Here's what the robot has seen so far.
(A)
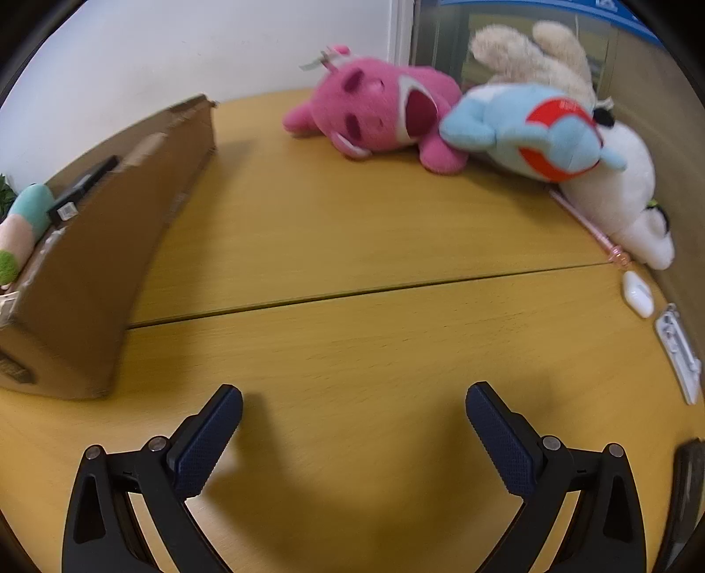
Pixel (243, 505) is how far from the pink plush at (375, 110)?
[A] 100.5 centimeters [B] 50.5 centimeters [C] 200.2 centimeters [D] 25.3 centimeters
D
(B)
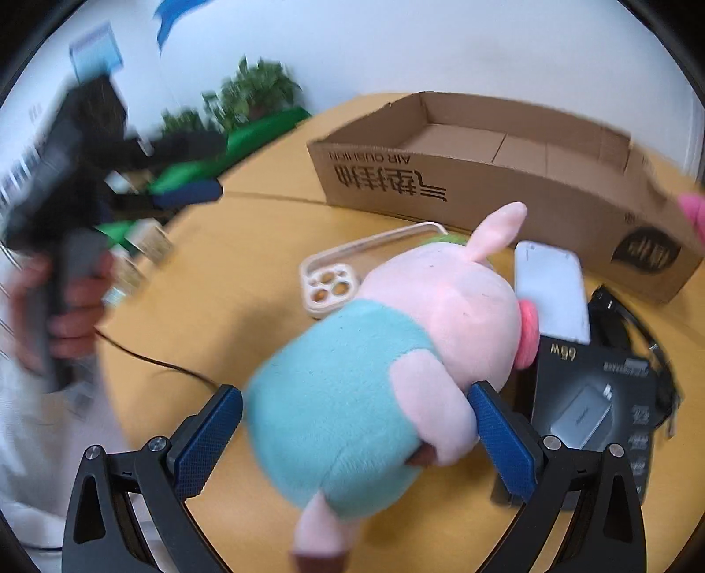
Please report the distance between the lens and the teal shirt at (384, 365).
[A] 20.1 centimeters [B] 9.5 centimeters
B
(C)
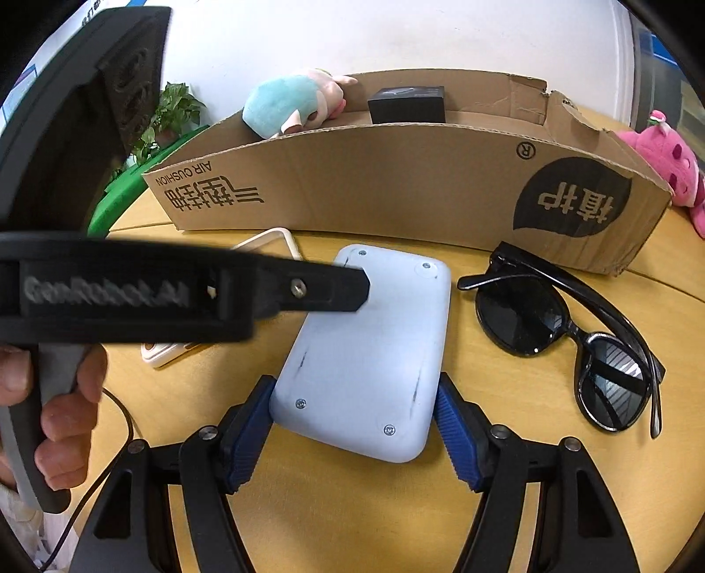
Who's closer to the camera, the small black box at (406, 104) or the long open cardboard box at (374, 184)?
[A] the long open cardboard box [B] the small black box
A
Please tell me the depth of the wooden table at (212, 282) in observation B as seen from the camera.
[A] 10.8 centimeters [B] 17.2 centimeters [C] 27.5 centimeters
C
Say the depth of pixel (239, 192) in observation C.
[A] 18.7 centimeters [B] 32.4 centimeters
A
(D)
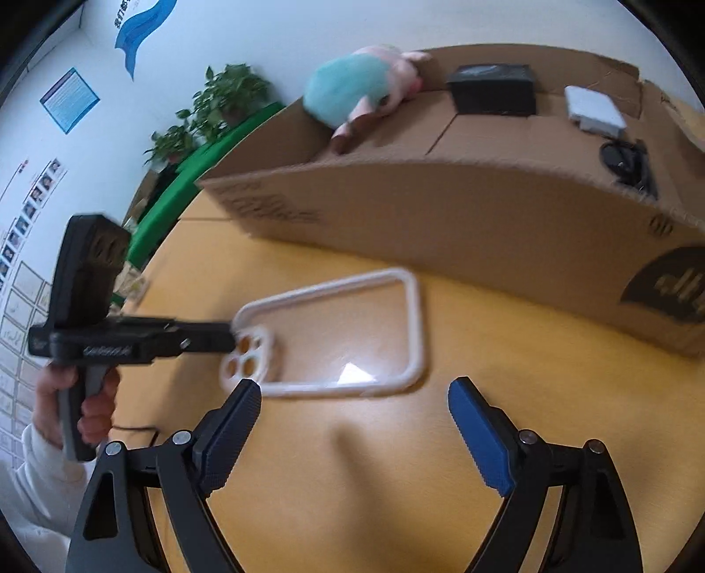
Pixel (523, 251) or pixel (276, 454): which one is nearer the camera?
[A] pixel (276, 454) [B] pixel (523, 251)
B
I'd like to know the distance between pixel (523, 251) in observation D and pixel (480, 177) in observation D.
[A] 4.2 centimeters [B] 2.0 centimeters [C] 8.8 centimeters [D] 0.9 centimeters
A
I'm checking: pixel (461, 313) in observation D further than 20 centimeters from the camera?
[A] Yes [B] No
B
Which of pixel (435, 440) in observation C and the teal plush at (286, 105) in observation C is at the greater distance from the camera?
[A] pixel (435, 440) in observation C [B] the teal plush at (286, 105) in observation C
B
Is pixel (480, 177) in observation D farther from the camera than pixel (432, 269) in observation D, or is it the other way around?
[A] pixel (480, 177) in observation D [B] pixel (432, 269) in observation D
B
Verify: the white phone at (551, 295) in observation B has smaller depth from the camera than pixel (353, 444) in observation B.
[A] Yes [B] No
B
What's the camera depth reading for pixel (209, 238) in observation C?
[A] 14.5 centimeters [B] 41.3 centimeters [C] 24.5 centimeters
C
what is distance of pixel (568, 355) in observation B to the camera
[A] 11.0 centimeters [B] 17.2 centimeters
A
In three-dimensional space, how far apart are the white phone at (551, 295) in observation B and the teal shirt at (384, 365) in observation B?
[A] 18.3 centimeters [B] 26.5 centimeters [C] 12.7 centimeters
C
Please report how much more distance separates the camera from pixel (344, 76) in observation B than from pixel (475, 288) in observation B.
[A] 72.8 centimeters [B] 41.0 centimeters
A
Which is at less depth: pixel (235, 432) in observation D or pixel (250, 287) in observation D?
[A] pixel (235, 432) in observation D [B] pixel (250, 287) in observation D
A
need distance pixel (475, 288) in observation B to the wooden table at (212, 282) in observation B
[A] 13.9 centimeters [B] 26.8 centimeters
B
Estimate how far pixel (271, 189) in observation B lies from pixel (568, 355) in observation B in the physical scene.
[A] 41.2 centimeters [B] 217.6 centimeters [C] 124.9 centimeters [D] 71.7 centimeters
A
